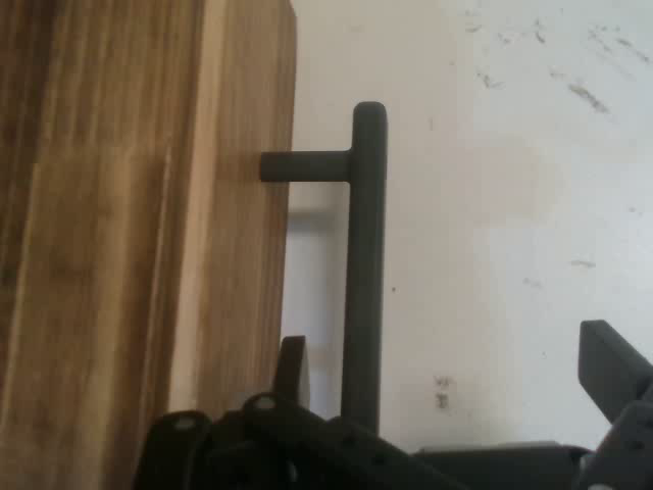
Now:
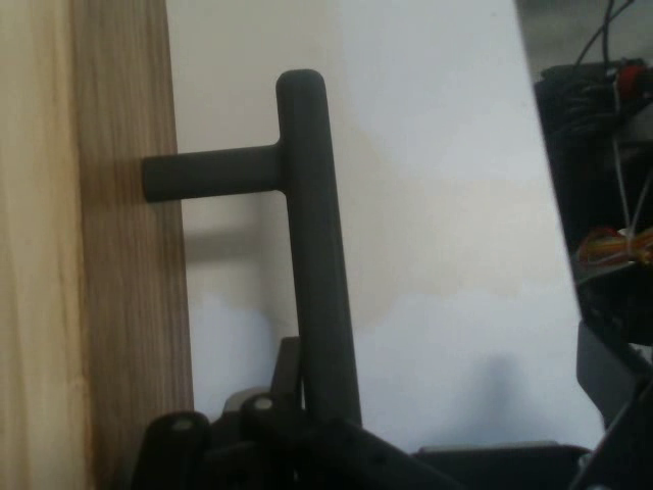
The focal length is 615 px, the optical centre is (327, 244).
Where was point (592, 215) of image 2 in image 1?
out of view
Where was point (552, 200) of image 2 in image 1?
out of view
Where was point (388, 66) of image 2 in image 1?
out of view
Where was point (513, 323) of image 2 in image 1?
out of view
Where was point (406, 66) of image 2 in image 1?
out of view
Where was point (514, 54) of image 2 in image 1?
out of view
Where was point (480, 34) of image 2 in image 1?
out of view
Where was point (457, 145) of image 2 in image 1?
out of view
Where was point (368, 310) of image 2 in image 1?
out of view
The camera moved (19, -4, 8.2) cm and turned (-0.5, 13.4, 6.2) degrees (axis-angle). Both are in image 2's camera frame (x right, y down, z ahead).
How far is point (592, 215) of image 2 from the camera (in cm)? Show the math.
In image 1: out of view, so can't triangulate
Estimated depth ~ 61.7 cm
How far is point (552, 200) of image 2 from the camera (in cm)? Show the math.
In image 1: out of view, so can't triangulate
Estimated depth ~ 25.5 cm
